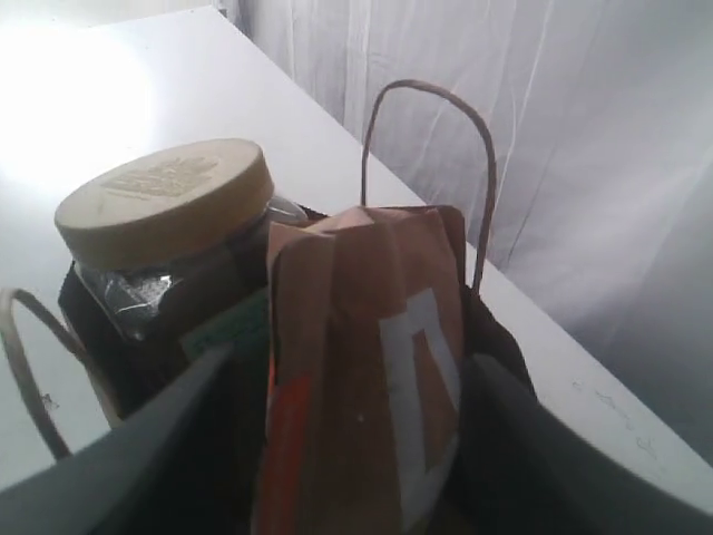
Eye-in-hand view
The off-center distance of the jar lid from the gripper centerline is 7.2 cm left.
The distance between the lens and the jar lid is 22.2 cm.
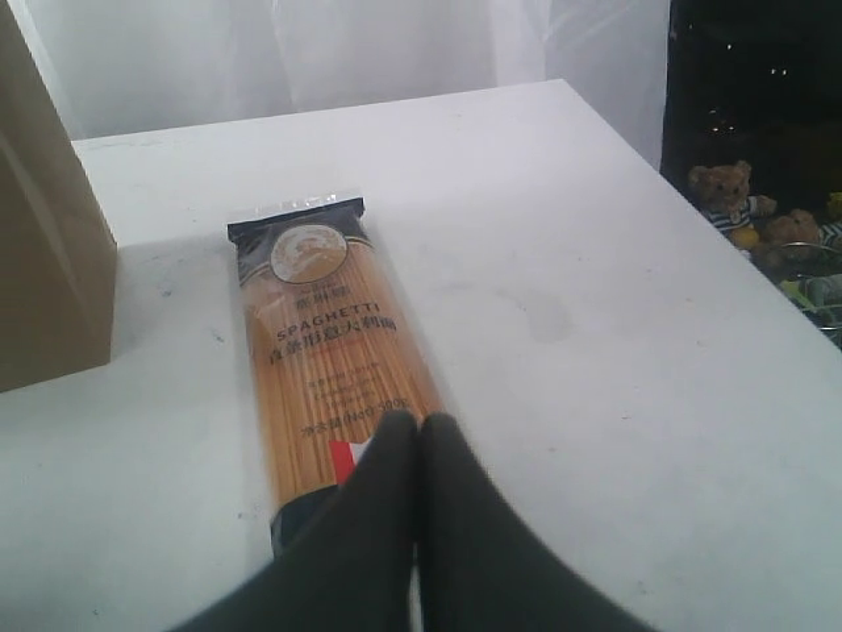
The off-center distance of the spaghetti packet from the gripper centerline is 4.0 cm left.
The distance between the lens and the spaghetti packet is 33.5 cm.
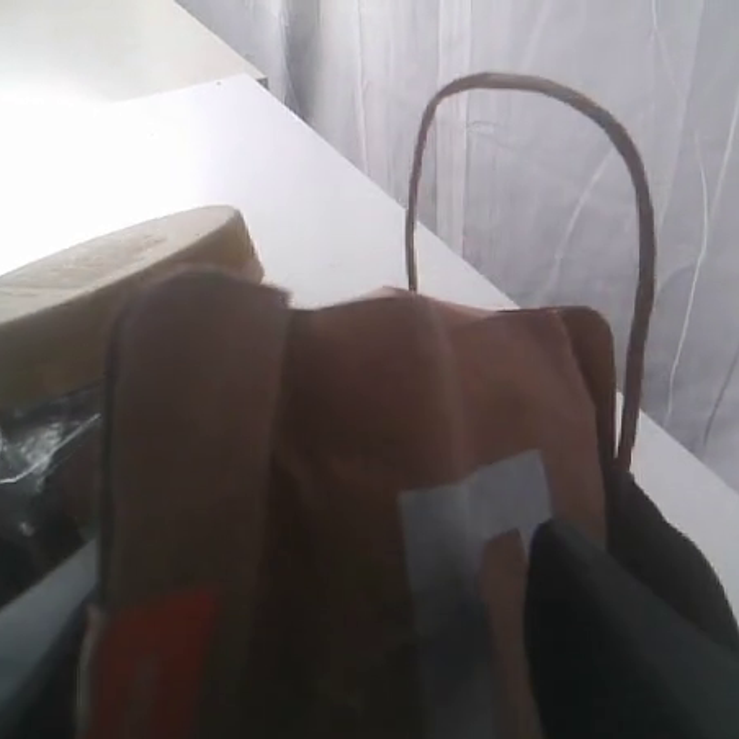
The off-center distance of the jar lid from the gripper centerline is 7.4 cm left.
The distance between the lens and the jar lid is 18.2 cm.
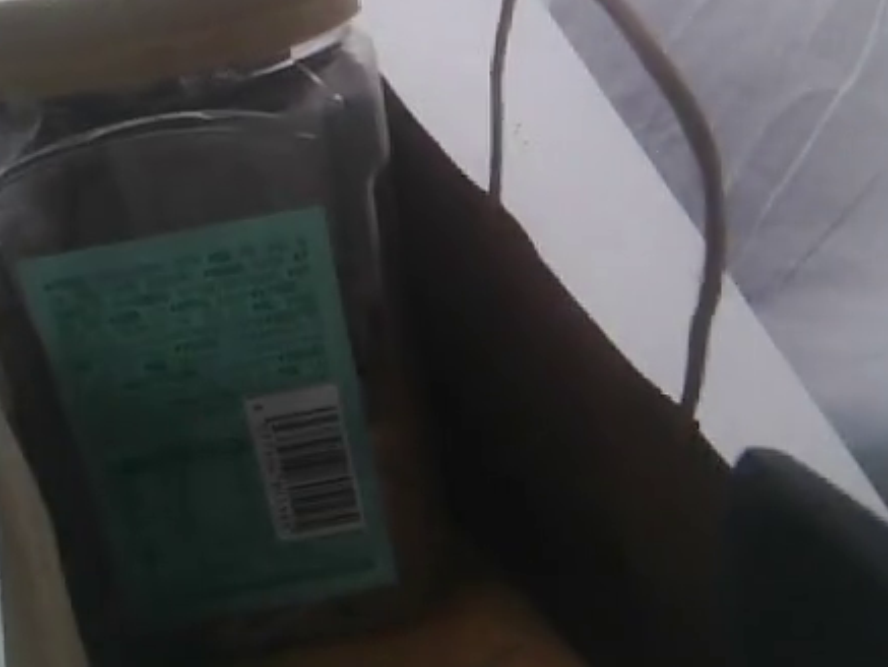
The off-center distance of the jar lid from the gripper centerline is 4.2 cm left.
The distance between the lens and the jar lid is 18.5 cm.
